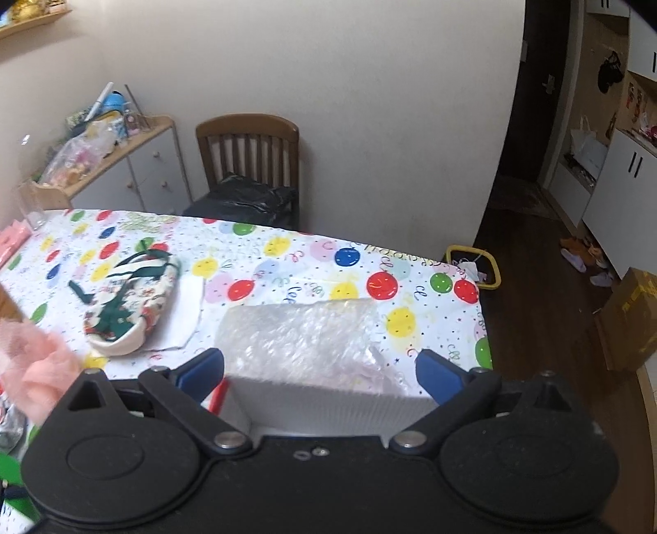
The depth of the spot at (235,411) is 8.9 in.
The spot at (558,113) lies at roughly 68.4 in from the camera.
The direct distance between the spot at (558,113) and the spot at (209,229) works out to 113.3 in.
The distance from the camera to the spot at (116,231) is 20.4 in.
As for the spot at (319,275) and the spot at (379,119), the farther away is the spot at (379,119).
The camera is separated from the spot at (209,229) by 20.0 in.
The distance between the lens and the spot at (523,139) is 80.3 in.
